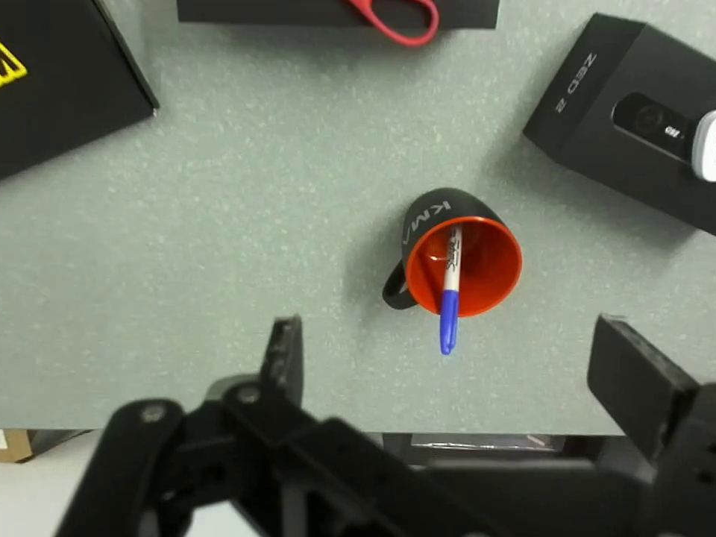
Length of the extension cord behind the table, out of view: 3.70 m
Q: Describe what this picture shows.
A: A robot gripper is over a pale grey-green tabletop with a mug holding a marker, some black boxes and a red scissor handle around it.
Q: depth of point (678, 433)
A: I'd say 3.8 in.
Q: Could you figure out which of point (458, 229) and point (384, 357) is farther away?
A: That's point (384, 357).
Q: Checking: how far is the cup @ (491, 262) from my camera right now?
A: Close to 18.5 in.
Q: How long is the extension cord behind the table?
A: 3.70 m
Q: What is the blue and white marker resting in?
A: The marker is in the black mug with the orange inside.
